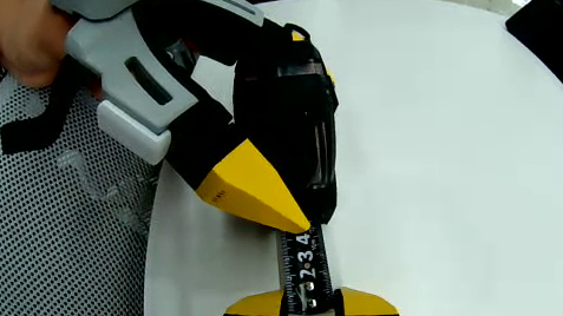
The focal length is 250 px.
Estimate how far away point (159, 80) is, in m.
0.081
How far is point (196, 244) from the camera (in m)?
0.143
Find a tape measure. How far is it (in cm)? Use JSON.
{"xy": [305, 274], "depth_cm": 11.0}
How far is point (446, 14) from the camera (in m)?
0.337
